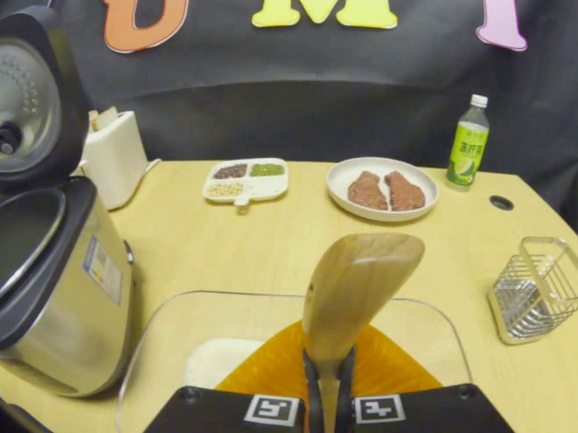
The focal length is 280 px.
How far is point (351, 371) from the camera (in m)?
0.090
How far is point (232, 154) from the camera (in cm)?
69.7
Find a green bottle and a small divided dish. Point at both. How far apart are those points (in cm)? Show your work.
Green bottle: at (473, 128), depth ≈ 44.6 cm
Small divided dish: at (251, 179), depth ≈ 51.8 cm
Difference in the image plane ≈ 42.9 cm
Depth difference = 51.8 - 44.6 = 7.2 cm
Straight-line distance = √(difference in the image plane² + depth difference²) = √(42.9² + 7.2²) = 43.5 cm
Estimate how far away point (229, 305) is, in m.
0.289
